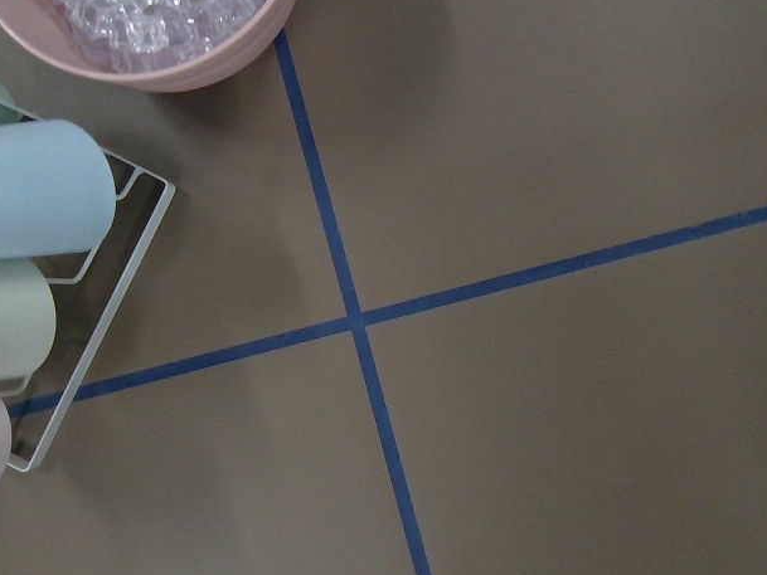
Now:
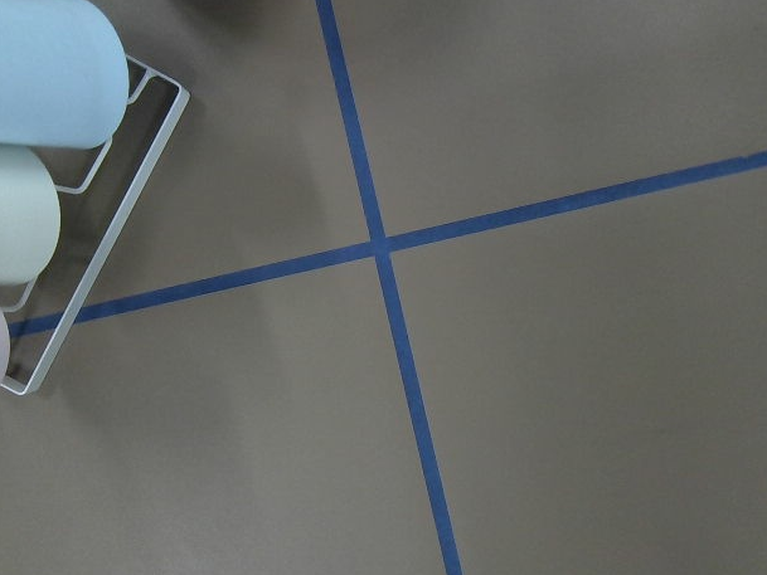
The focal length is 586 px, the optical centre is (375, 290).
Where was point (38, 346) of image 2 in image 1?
[39, 425]
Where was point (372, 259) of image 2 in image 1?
[349, 333]
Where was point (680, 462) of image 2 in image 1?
[649, 517]
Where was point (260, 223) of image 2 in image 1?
[243, 303]
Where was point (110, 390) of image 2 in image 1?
[108, 465]
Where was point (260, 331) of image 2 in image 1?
[246, 404]
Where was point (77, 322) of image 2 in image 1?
[75, 401]
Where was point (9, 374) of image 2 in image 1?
[13, 451]
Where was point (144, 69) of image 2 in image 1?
[133, 168]
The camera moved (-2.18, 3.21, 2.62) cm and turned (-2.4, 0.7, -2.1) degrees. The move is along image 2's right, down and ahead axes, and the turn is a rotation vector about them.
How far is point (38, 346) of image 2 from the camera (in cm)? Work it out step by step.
Same point in image 1: (39, 425)
Lens distortion: small
With the camera's turn undone = (39, 425) rotated by (2.4, -0.7, 2.1) degrees = (28, 388)
Shift in y = 388 - 346 = 42 px
Pixels from centre = 388 - 290 = 98 px
Depth = (focal length · move down - pixels from centre · move ahead) / shift = (586 · 3.21 - 98 · 2.62) / 42 = (1881.06 - 256.76) / 42 = 1624.3 / 42 = 38.7 cm
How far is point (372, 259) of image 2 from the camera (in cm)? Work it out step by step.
Same point in image 1: (349, 333)
Lens distortion: small
With the camera's turn undone = (349, 333) rotated by (2.4, -0.7, 2.1) degrees = (341, 307)
Shift in y = 307 - 259 = 48 px
Pixels from centre = 307 - 290 = 17 px
Depth = (focal length · move down - pixels from centre · move ahead) / shift = (586 · 3.21 - 17 · 2.62) / 48 = (1881.06 - 44.54) / 48 = 1836.52 / 48 = 38.3 cm
